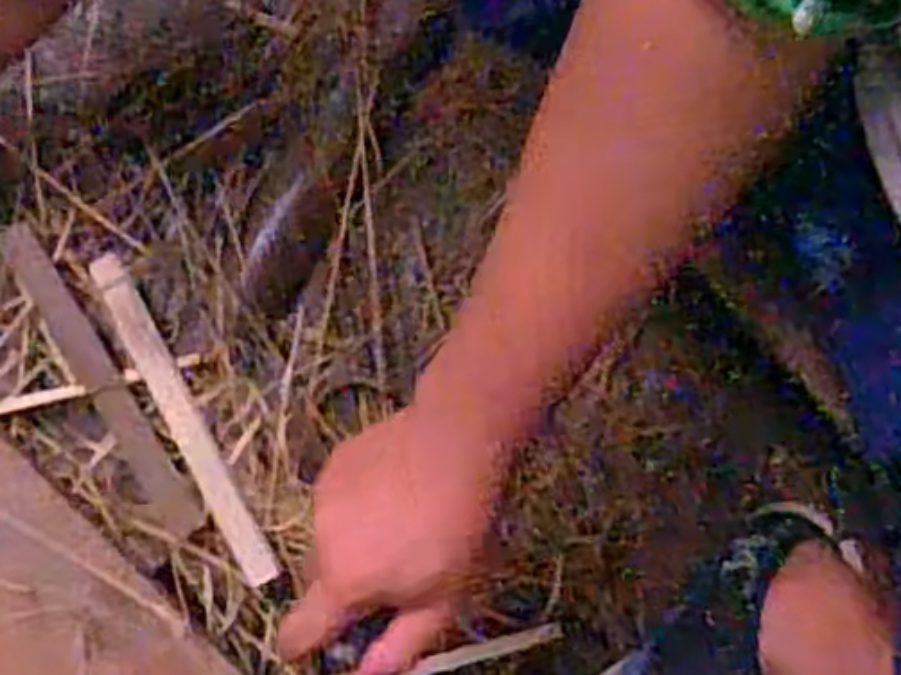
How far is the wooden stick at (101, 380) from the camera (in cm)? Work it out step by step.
Edge pixels: (6, 226), (192, 534)
True size: about 21.8 cm
Apparent size = sqrt((192 - 6)^2 + (534 - 226)^2) = 360 px
Focal length: about 1120 px
Depth = focal length * true size / apparent size = 1120 * 21.8 / 360 = 67.8 cm
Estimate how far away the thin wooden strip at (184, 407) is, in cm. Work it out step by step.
Edge pixels: (99, 259), (268, 586)
True size: about 21.9 cm
Apparent size = sqrt((268 - 99)^2 + (586 - 259)^2) = 368 px
Depth = focal length * true size / apparent size = 1120 * 21.9 / 368 = 66.7 cm
